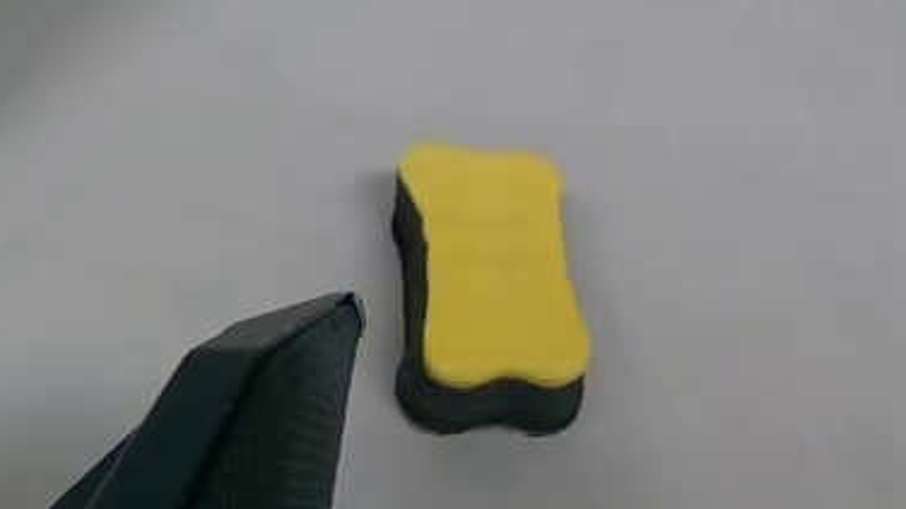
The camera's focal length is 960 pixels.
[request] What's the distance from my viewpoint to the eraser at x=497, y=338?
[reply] Estimated at 17.3 centimetres.
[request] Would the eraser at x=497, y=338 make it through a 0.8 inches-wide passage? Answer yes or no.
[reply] No
